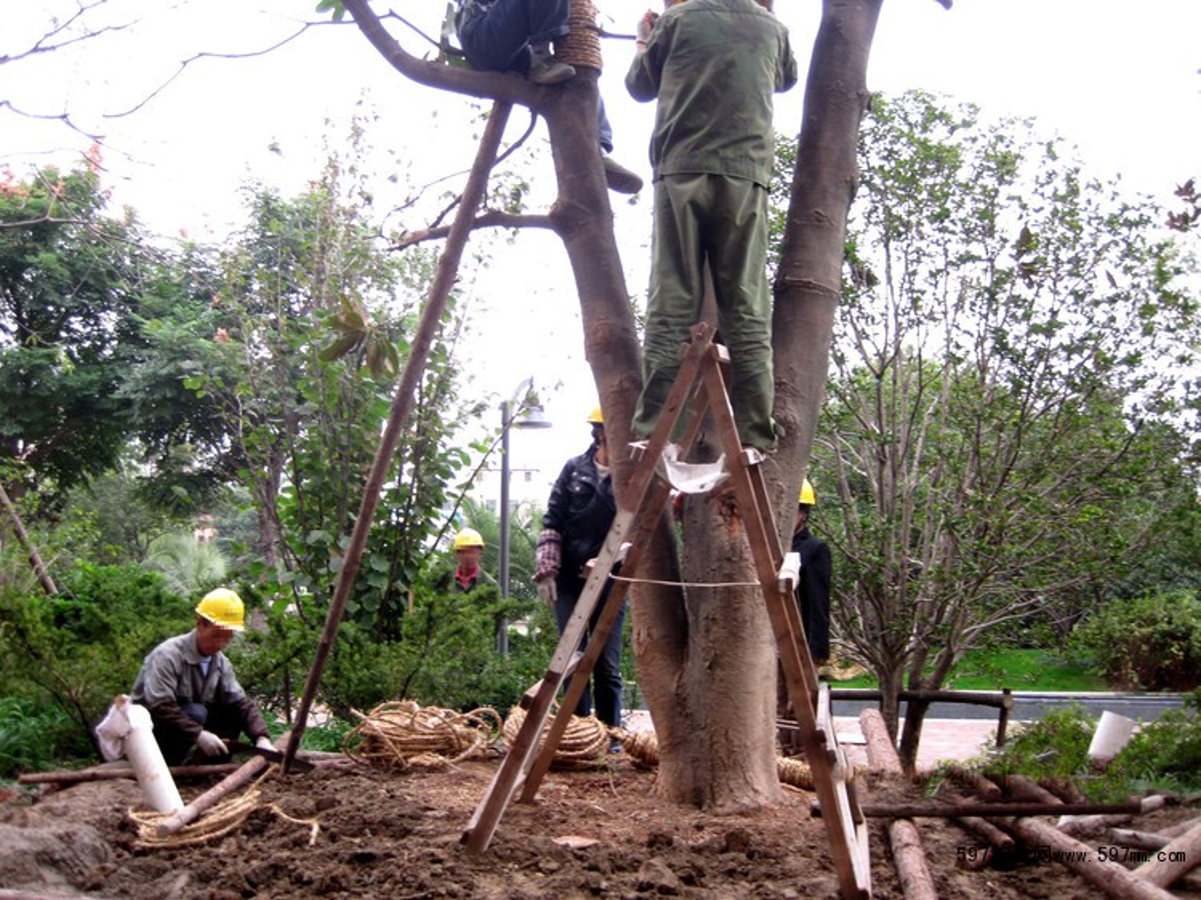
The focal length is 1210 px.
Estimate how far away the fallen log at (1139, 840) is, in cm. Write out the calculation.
Endpoints: (1107, 834), (1168, 842)
Real size ~ 20.0 cm
Size in pixels = sqrt((1168 - 1107)**2 + (842 - 834)**2) = 62 px
Distance from the camera = focal length * real size / size in pixels = 1210 * 20.0 / 62 = 390.3 cm
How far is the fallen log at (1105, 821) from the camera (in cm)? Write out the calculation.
Endpoints: (1058, 828), (1165, 803)
Real size ~ 38.4 cm
Size in pixels = sqrt((1165 - 1058)**2 + (828 - 803)**2) = 110 px
Distance from the camera = focal length * real size / size in pixels = 1210 * 38.4 / 110 = 422.4 cm
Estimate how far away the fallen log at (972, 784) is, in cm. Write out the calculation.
Endpoints: (944, 764), (1003, 800)
Real size ~ 30.5 cm
Size in pixels = sqrt((1003 - 944)**2 + (800 - 764)**2) = 69 px
Distance from the camera = focal length * real size / size in pixels = 1210 * 30.5 / 69 = 534.9 cm
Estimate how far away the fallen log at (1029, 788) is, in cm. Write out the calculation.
Endpoints: (996, 775), (1051, 802)
Real size ~ 23.3 cm
Size in pixels = sqrt((1051 - 996)**2 + (802 - 775)**2) = 61 px
Distance from the camera = focal length * real size / size in pixels = 1210 * 23.3 / 61 = 462.2 cm
